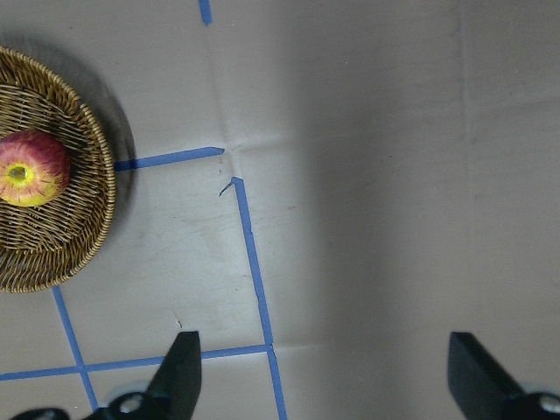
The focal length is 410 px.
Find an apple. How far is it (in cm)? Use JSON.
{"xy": [33, 157], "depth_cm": 37.2}
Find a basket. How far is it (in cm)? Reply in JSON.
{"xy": [49, 241], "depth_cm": 44.8}
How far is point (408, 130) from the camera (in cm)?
40.4
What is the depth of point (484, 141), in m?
0.405
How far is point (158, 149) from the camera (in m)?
0.420
